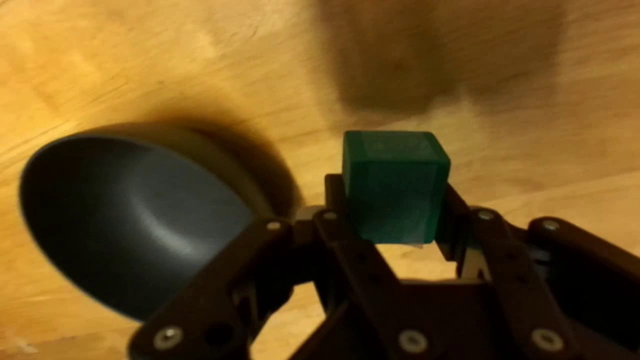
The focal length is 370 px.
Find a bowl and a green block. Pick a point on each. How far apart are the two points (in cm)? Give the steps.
Bowl: pixel (120, 210), depth ≈ 29.5 cm
Green block: pixel (392, 200), depth ≈ 14.1 cm
Gap in the image plane ≈ 19.0 cm
Depth gap = 29.5 - 14.1 = 15.4 cm
Total distance = √(gap in the image plane² + depth gap²) = √(19.0² + 15.4²) = 24.5 cm
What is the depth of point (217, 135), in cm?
26.2
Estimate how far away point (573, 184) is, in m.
0.237
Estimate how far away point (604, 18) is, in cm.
18.9
